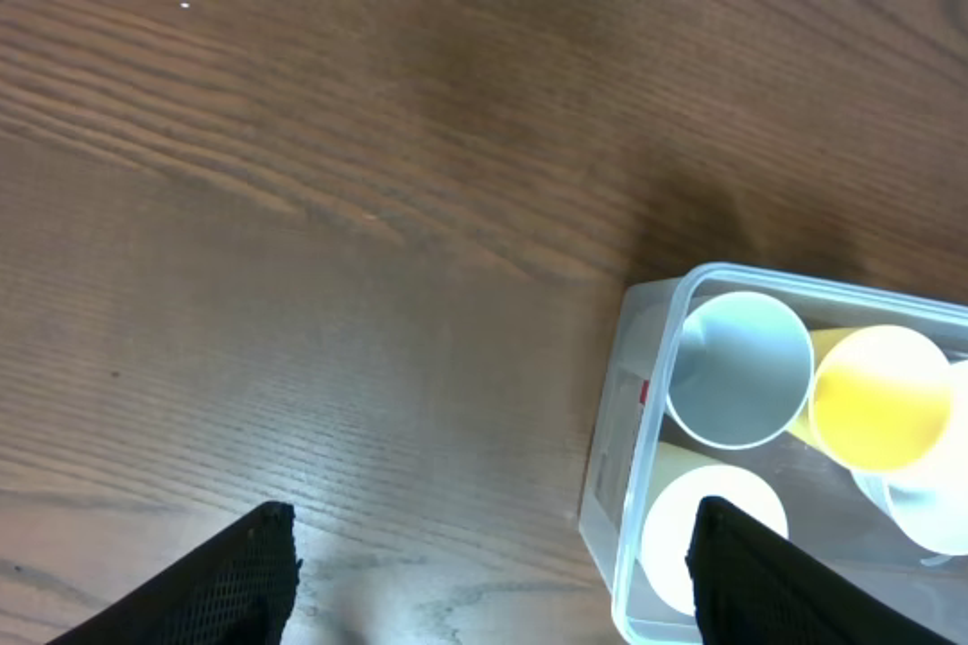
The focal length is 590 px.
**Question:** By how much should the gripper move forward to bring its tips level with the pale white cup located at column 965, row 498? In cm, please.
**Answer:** 20.8 centimeters.

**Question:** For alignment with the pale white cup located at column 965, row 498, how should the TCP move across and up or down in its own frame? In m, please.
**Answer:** 0.306 meters to the right; 0.188 meters down.

